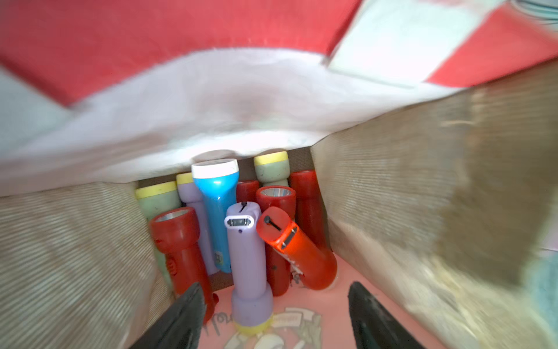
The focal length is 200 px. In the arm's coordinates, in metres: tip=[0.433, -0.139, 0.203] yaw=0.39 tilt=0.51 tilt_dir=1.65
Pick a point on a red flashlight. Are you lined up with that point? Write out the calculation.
Red flashlight: at (312, 261)
Where the gripper would land: (260, 239)
Offset right in the image ≈ 0.054 m
Offset up in the image ≈ -0.027 m
Image right, in the arm's axes = (cos(yaw), sin(yaw)) = (cos(0.39), sin(0.39)) = (0.925, 0.380)
Image up, in the arm's axes = (-sin(yaw), cos(yaw)) = (-0.380, 0.925)
Move = offset right × image right + offset up × image up = 0.054 × (0.925, 0.380) + (-0.027) × (-0.380, 0.925) = (0.060, -0.004) m
Goal = tip + move = (0.433, -0.139) + (0.060, -0.004) = (0.493, -0.143) m
Distance to move = √(0.060² + (-0.004)²) = 0.060 m
Lined up (within 0.02 m)? 0.060 ≥ 0.02, so no
